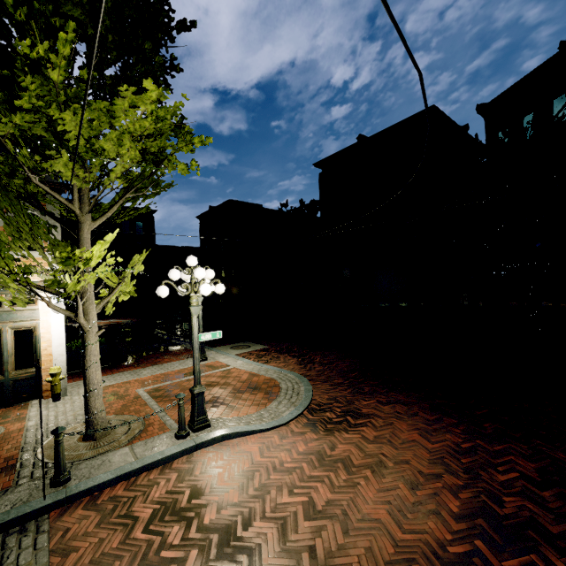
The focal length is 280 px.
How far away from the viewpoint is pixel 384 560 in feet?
10.4

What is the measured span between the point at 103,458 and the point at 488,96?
9979cm

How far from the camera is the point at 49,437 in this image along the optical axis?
19.6 ft

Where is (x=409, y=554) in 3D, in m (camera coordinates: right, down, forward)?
(1.44, 3.10, 3.23)

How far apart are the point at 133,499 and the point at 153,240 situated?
43.1 meters

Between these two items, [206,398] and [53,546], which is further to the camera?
[206,398]

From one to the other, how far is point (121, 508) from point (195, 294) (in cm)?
360

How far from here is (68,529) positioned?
3.77 meters

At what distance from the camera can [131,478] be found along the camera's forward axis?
15.5 ft

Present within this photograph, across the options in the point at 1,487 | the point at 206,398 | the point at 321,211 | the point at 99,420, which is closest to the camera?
the point at 1,487

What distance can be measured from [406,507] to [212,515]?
267 cm

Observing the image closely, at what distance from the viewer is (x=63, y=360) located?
8.28 m

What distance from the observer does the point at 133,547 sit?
3453 mm

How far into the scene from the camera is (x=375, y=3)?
7844cm

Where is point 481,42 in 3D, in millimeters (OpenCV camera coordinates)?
(48145, -58438, 68625)

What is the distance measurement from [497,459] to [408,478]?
1.74m

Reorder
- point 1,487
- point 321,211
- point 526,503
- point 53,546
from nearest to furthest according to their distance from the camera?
point 53,546 → point 526,503 → point 1,487 → point 321,211

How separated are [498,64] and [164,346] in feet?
316

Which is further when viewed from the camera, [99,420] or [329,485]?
[99,420]

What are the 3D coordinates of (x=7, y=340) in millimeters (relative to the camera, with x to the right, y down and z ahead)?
(-7559, 1565, 7766)

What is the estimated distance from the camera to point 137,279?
4125 cm

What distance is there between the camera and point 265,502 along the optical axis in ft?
13.4

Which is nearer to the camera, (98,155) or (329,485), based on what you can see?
(329,485)
